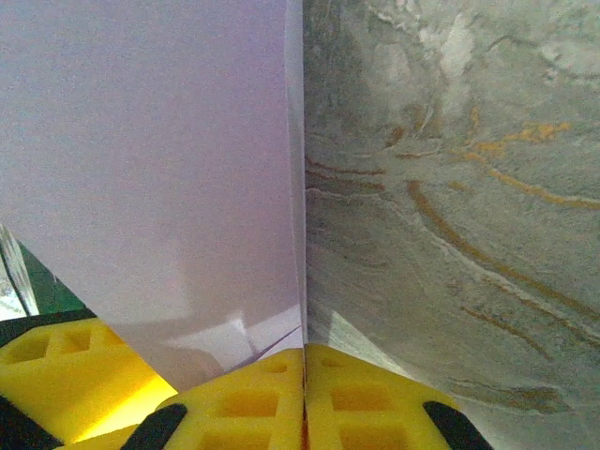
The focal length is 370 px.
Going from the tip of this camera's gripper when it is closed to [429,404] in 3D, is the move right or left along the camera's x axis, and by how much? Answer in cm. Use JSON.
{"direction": "right", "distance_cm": 2.1}

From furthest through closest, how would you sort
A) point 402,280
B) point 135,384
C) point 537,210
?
point 135,384, point 402,280, point 537,210

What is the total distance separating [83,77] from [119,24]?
0.015m

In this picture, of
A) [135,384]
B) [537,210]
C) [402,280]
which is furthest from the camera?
[135,384]

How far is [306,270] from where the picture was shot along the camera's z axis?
0.114 meters

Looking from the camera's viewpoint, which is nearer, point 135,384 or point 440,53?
point 440,53

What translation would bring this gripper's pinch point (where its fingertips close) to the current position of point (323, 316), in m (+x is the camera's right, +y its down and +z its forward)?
(0.006, -0.007, 0.021)

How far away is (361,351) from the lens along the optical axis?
0.106 metres

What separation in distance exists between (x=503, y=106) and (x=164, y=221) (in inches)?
3.08

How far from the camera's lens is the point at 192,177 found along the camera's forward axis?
0.093 meters

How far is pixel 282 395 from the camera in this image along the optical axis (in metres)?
0.067

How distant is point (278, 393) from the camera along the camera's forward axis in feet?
0.225

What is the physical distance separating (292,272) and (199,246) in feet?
0.091

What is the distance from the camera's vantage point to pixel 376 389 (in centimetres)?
7.1

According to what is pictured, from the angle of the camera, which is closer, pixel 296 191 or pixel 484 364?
pixel 484 364

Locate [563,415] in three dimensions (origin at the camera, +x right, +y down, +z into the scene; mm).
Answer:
(51, 37, 71)

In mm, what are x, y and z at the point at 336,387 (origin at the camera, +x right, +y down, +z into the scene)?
(7, 31, 71)

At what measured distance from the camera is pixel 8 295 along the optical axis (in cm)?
55.9

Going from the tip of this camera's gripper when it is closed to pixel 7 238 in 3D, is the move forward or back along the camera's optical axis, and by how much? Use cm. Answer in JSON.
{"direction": "forward", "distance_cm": 27.3}

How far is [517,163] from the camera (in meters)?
0.064

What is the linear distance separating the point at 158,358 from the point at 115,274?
2.8 cm

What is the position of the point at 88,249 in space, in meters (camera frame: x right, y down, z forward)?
(-0.050, 0.006, 0.085)

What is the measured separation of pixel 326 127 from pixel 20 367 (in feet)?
0.352

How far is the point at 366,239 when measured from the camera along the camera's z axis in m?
0.093

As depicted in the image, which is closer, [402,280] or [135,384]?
[402,280]

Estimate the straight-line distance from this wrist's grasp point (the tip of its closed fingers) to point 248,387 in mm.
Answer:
25

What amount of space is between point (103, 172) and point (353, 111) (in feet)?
0.197
